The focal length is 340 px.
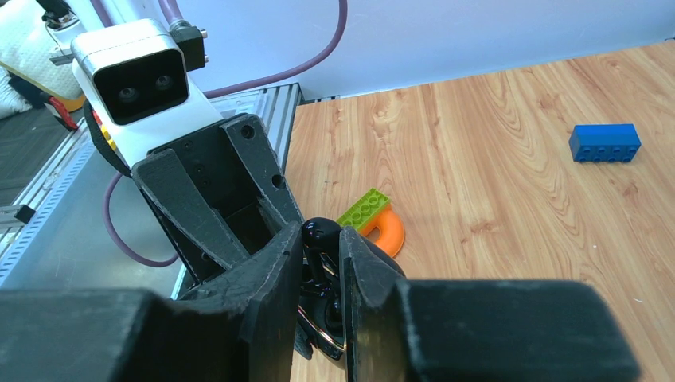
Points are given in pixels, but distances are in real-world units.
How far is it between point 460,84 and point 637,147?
280 millimetres

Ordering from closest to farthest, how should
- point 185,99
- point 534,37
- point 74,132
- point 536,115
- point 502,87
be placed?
point 185,99
point 536,115
point 502,87
point 534,37
point 74,132

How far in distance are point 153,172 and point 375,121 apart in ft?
1.58

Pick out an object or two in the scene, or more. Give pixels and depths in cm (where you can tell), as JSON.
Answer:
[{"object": "green brick", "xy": [364, 209], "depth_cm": 45.3}, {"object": "case", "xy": [318, 323], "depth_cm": 14.5}, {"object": "orange ring", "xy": [388, 231]}]

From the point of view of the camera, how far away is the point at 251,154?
0.612ft

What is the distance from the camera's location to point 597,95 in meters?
0.52

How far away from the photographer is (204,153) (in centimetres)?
18.5

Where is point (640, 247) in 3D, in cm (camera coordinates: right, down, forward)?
(33.6, 6.4, 37.1)

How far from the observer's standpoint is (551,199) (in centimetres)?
43.1

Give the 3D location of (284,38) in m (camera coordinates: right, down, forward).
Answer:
(-0.095, -0.290, 0.656)

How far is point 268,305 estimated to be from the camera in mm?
79

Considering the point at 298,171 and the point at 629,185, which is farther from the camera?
the point at 298,171

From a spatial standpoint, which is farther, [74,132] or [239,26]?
[74,132]

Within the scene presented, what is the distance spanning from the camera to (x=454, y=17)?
0.61 metres

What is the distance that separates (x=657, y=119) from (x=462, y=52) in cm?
32.0

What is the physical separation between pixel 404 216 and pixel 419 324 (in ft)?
1.45

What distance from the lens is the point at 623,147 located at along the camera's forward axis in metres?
0.42

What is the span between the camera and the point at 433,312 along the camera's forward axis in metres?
0.03
